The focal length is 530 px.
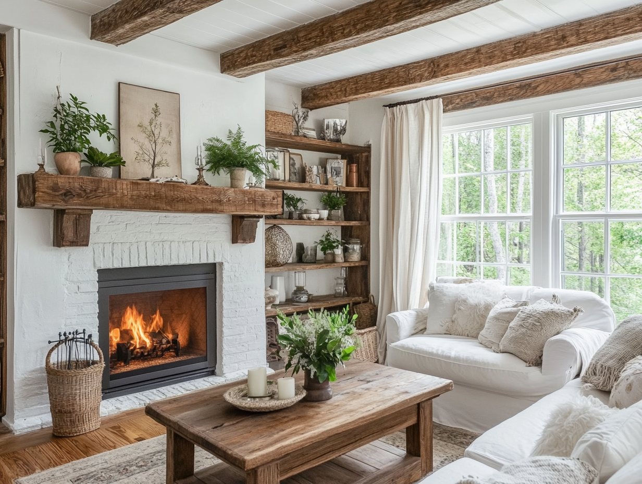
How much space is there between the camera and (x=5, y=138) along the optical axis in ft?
9.89

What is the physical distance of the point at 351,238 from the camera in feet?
16.6

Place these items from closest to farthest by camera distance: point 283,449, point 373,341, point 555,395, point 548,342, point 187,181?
point 283,449 < point 555,395 < point 548,342 < point 187,181 < point 373,341

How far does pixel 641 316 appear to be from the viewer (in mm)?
2508

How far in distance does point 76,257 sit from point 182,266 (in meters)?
0.74

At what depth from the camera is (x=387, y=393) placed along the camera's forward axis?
236cm

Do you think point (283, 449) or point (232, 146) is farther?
point (232, 146)

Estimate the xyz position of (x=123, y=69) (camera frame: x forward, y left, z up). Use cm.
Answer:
(335, 124, 108)

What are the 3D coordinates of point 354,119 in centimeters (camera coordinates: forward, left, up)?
(514, -32, 118)

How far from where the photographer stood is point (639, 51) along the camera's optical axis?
3.58 meters

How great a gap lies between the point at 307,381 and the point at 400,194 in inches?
107

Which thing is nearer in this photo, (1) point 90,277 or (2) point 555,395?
(2) point 555,395

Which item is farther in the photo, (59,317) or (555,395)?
(59,317)

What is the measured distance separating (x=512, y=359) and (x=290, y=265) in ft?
6.54

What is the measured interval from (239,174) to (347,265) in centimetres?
155

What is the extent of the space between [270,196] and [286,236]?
64 cm

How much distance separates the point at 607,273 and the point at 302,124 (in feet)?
8.67

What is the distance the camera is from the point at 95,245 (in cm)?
324

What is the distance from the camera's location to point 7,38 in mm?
2967

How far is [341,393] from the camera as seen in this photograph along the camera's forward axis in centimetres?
236

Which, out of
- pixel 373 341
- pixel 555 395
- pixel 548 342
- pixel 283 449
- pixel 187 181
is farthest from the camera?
pixel 373 341

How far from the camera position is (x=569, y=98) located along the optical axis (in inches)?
155

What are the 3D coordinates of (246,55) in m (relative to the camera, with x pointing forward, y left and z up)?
(3.60, 0.51, 1.26)
